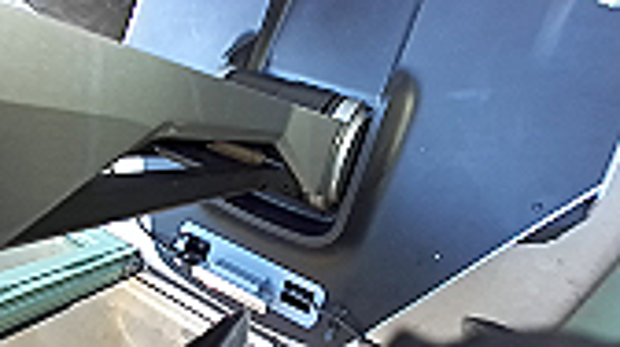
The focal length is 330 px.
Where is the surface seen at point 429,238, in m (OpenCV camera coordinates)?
(0.131, 0.070, 0.363)

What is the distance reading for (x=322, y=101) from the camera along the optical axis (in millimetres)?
325

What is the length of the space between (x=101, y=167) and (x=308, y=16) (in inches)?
16.23

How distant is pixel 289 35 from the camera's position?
1.532ft

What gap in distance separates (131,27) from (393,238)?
50.3 centimetres

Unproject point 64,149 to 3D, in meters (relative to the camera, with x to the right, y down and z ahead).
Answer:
(-0.079, -0.008, 0.107)

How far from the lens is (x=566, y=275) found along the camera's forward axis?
542 millimetres

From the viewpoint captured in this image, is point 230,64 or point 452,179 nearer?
point 452,179

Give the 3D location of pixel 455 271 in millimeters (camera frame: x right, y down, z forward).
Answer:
(156, 104, 355)

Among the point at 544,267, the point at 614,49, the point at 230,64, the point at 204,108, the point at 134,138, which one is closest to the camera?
the point at 134,138

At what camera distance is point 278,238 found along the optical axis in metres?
0.415

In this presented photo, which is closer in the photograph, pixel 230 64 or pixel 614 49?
pixel 614 49

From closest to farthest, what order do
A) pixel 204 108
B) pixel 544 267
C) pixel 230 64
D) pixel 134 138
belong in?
pixel 134 138
pixel 204 108
pixel 230 64
pixel 544 267

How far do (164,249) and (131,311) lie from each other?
540 mm

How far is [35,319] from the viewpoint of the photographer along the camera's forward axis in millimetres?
709

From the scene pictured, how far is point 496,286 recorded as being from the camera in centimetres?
57.9

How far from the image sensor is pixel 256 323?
0.428 metres

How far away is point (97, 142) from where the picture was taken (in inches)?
4.58

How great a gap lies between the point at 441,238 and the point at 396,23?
0.268 meters

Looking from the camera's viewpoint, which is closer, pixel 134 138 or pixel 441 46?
pixel 134 138

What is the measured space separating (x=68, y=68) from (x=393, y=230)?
1.094 feet

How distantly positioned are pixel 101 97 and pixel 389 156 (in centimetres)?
30.6

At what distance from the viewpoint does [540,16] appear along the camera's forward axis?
34.9 cm
